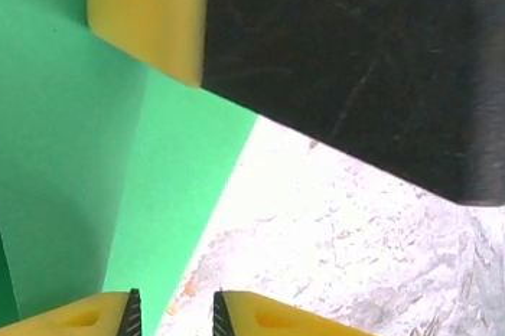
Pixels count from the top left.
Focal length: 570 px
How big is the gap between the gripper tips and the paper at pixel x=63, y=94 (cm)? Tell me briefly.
Right now, the paper at pixel x=63, y=94 is 4.3 cm from the gripper tips.

